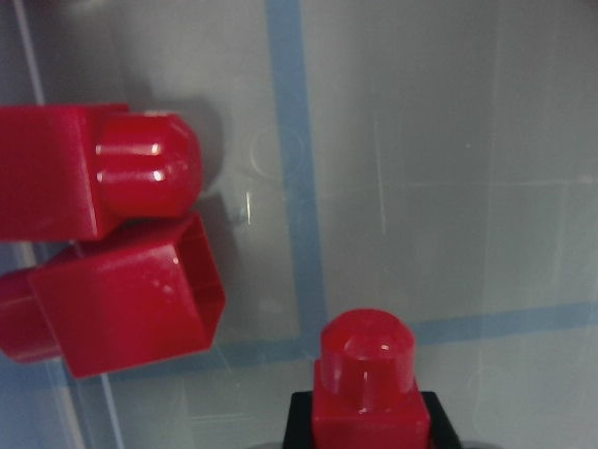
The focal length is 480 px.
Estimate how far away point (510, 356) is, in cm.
18.2
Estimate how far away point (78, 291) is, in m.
0.12
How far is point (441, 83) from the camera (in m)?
0.15
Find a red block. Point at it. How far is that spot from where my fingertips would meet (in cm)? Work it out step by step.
Where the fingertips would meet: pixel (363, 421), depth ≈ 16.0 cm
Red block: pixel (79, 169), depth ≈ 11.0 cm
Ahead = object depth - fingertip depth = 11.0 - 16.0 = -5.0 cm
Right of the fingertips ≈ -6.9 cm
Down from the fingertips ≈ -7.6 cm
Straight-line distance = sqrt(ahead^2 + right^2 + down^2) = sqrt((-5.0)^2 + (-6.9)^2 + (-7.6)^2) = 11.4 cm
